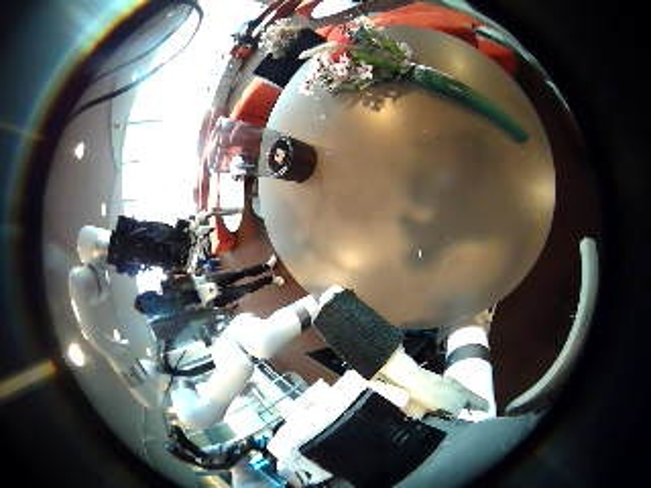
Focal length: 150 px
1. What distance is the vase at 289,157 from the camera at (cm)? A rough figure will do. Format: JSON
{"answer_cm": 34}
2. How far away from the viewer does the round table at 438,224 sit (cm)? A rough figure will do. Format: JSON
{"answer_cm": 24}
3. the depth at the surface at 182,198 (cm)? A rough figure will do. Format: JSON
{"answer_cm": 349}
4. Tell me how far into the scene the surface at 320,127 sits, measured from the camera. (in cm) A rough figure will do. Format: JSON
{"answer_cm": 37}
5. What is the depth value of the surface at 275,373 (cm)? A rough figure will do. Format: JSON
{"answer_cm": 290}
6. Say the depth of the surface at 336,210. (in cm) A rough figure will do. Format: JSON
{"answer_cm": 38}
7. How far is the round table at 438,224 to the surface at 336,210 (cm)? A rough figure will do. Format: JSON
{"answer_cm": 23}
